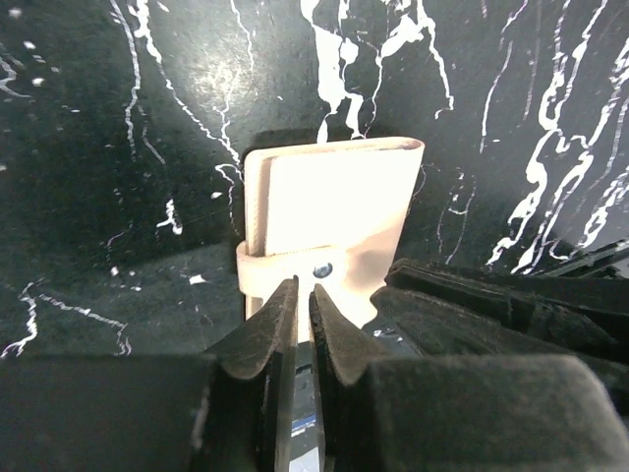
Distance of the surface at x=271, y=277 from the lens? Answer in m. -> 0.163 meters.
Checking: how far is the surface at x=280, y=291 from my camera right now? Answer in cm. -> 12.8 centimeters.
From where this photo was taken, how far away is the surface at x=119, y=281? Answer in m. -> 0.156 meters.
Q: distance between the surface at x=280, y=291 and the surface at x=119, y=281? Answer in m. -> 0.073 meters.
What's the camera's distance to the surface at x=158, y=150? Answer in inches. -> 5.2 inches.
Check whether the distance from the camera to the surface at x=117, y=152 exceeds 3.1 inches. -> Yes.
